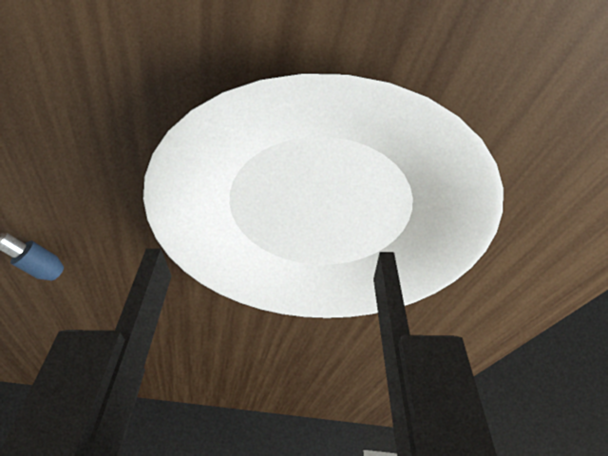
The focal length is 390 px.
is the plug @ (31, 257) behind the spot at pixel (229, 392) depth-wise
No
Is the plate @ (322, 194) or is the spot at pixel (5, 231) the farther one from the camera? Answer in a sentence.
Comparing the spot at pixel (5, 231) and the plate @ (322, 194), the more distant object is the spot at pixel (5, 231).
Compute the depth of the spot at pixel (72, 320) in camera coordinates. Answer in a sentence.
From where the picture was taken, the spot at pixel (72, 320) is about 30.2 centimetres away.
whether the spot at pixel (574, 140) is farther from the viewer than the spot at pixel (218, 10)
Yes
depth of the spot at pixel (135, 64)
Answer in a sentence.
The camera sees the spot at pixel (135, 64) at a depth of 14.1 centimetres.
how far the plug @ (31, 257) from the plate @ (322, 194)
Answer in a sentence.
The vector from the plug @ (31, 257) to the plate @ (322, 194) has a length of 16.9 centimetres.
